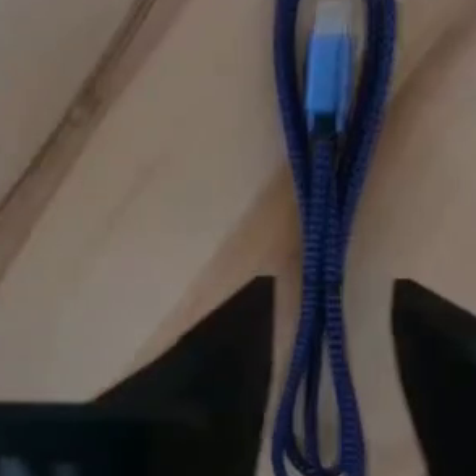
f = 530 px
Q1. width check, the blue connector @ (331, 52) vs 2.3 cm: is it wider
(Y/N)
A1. N

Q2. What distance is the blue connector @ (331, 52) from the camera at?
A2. Approximately 12 cm.

